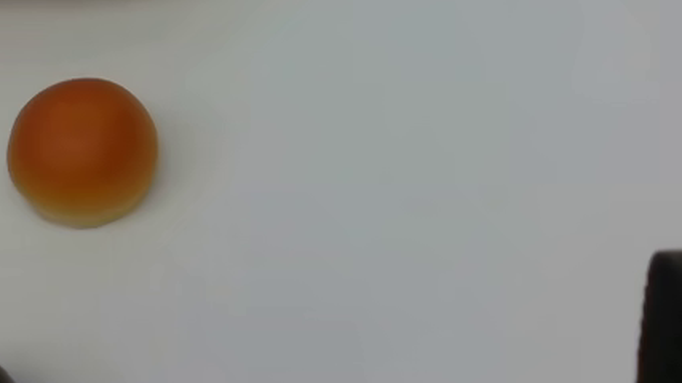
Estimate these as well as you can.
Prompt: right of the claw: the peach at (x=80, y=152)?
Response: no

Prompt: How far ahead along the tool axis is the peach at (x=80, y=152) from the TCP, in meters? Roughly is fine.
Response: approx. 0.27 meters

